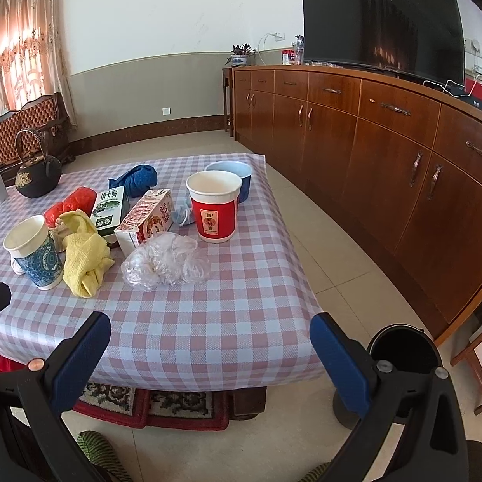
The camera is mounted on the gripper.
the red paper cup major axis length:
98 mm.
the red paper cup width estimate:
54 mm.
the red paper cup depth value:
289 mm.
